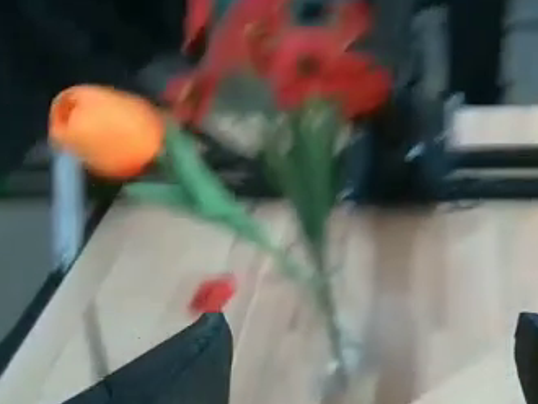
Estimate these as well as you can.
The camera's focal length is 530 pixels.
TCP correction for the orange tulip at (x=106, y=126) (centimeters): left 10, up 2
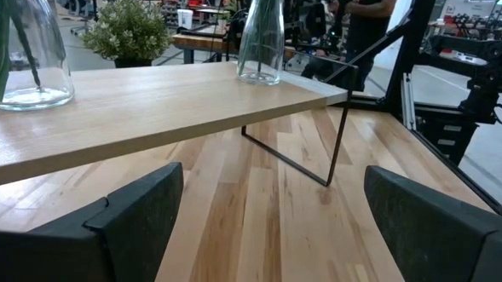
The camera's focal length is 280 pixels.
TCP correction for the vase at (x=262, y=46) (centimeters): left 0, up 4
